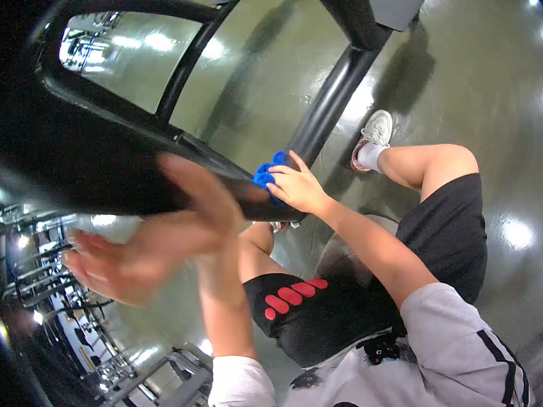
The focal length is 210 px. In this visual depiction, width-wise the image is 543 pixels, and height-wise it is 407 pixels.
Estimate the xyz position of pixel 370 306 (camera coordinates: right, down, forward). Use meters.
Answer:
(0.175, 0.187, 0.314)

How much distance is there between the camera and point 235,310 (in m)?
0.218

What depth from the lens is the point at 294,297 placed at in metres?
0.359

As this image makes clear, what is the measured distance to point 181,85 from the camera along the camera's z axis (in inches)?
25.79

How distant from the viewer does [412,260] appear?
0.719 feet

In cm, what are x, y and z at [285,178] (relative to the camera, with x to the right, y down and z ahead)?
(2.9, -5.2, 43.2)

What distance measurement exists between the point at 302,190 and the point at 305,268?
1.640ft

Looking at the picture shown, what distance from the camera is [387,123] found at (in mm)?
596

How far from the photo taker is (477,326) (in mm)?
99

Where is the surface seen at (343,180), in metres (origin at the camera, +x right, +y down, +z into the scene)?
(0.265, -0.088, 0.735)

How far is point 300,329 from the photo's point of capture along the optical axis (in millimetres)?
335

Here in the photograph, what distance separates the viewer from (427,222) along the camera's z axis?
0.926 feet

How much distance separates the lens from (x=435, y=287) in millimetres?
169
